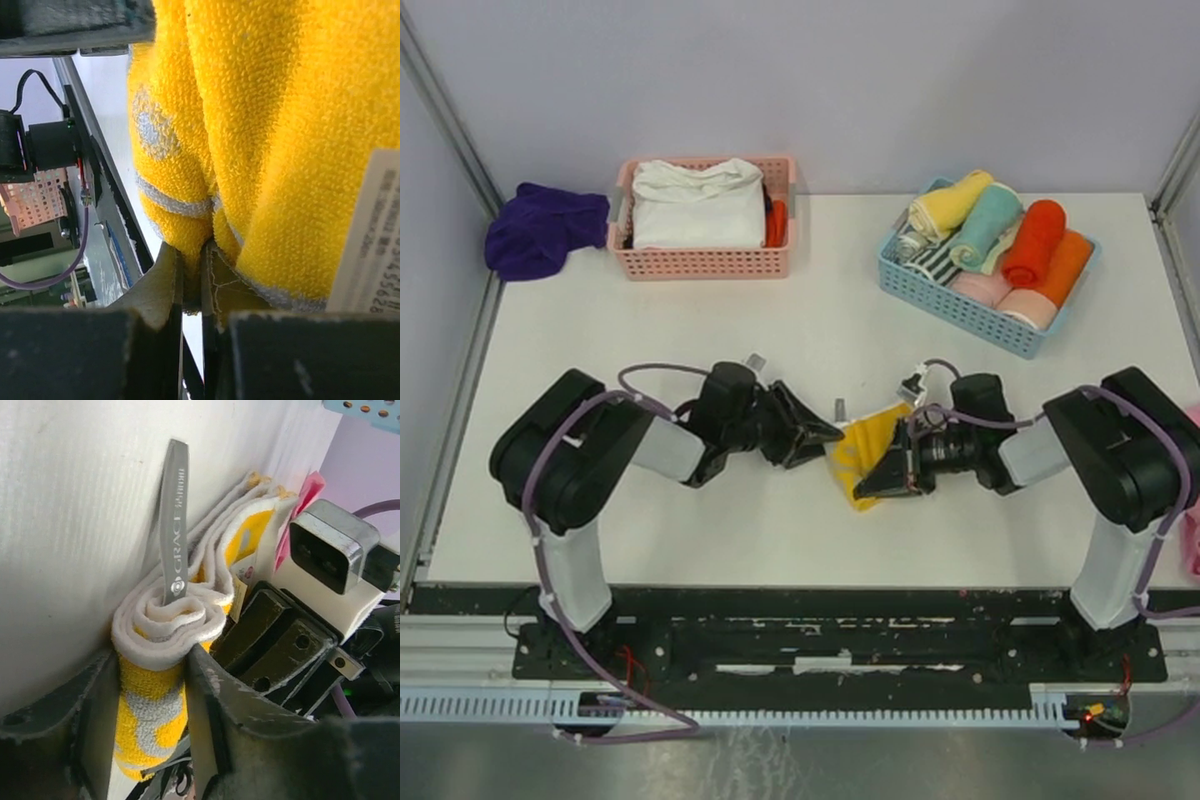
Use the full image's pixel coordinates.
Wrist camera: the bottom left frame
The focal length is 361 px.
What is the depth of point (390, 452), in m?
0.58
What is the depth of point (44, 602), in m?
0.10
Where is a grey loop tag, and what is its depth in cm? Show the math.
Location: (175, 516)
Edge pixels: (172, 600), (174, 439)
Span in pixels = sqrt((174 - 172)^2 + (600 - 439)^2) = 161 px
Real span ≈ 5.6 cm
Depth = focal length * real span / span in pixels = 361 * 5.6 / 161 = 12.6 cm
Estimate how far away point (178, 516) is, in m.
0.13
